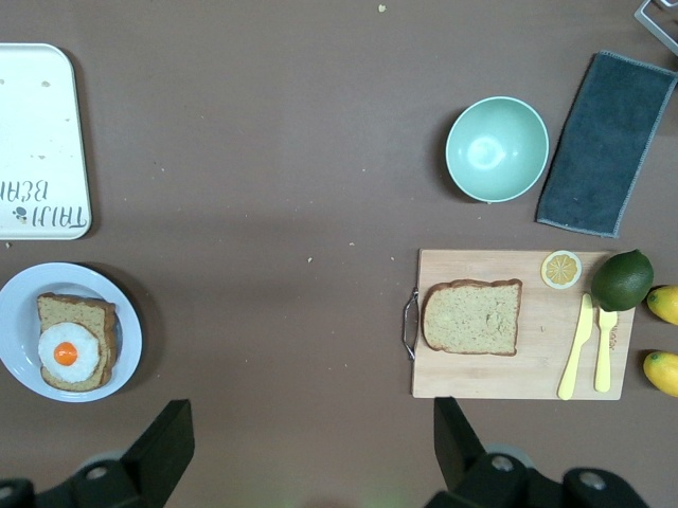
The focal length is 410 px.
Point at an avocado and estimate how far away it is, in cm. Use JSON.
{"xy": [621, 279], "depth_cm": 54.5}
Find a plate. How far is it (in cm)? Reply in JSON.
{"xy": [126, 355], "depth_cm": 61.3}
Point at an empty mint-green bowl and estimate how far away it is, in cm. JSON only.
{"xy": [497, 148], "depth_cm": 57.0}
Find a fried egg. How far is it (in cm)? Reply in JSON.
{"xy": [67, 352], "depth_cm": 58.7}
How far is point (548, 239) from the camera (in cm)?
60.5
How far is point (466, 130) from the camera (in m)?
0.555
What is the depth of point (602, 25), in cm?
54.8
